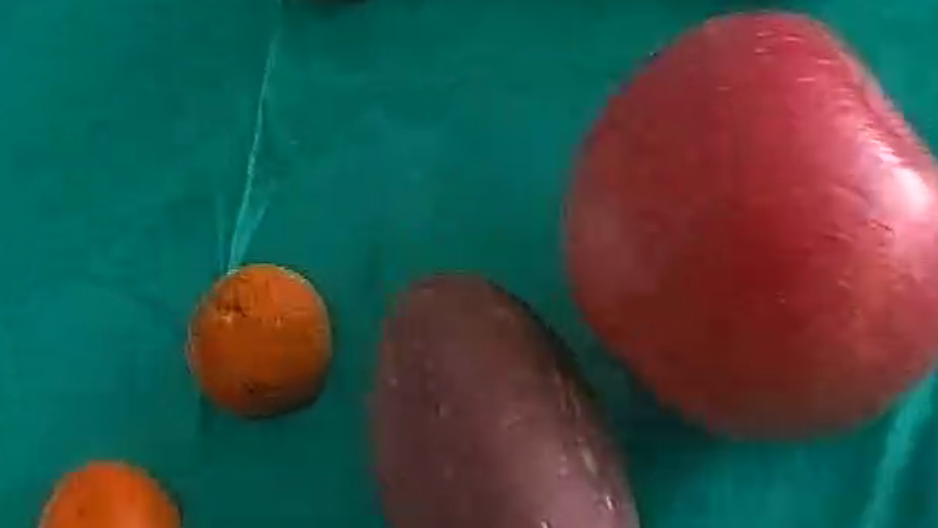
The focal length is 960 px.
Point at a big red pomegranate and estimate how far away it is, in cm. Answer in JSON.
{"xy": [768, 245], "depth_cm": 12.5}
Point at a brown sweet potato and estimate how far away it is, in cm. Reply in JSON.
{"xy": [500, 469], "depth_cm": 14.2}
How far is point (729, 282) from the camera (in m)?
0.129
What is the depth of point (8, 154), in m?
0.293
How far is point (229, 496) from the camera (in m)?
0.199
